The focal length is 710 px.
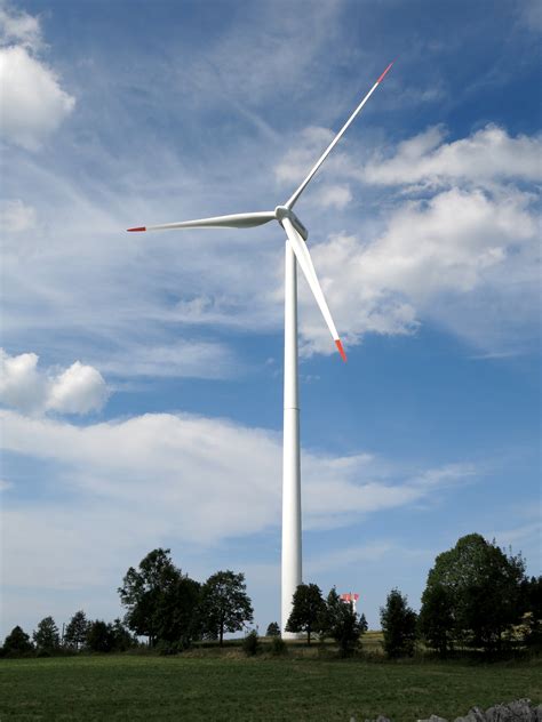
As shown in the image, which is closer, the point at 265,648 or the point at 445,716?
the point at 445,716

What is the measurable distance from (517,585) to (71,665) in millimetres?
42978

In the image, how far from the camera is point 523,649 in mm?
63062

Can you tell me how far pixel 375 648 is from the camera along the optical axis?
73.5 meters

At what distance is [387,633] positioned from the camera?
64625mm

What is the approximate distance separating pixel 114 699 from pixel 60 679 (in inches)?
616

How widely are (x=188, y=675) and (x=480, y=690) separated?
21.0 metres

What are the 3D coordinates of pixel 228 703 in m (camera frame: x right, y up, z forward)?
(-2.13, -16.98, 35.44)

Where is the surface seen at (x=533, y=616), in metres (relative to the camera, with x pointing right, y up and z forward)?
(24.96, -24.31, 68.00)

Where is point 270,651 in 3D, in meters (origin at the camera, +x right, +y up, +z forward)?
(-0.05, -27.94, 68.62)

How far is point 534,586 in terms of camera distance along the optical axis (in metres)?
71.4

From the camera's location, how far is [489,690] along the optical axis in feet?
129

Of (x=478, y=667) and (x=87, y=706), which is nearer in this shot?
(x=87, y=706)

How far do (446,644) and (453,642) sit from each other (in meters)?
0.79

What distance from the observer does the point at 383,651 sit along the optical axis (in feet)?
221

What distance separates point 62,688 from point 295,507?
34.5 m

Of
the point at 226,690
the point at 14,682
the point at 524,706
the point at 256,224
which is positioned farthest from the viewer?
the point at 256,224

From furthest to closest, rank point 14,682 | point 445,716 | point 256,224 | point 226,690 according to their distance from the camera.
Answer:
point 256,224, point 14,682, point 226,690, point 445,716

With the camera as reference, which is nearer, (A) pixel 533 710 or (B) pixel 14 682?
(A) pixel 533 710

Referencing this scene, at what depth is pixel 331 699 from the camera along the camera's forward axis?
36594mm

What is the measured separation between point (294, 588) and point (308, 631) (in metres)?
4.86

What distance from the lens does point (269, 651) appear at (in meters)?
69.1

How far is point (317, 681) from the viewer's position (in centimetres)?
4544
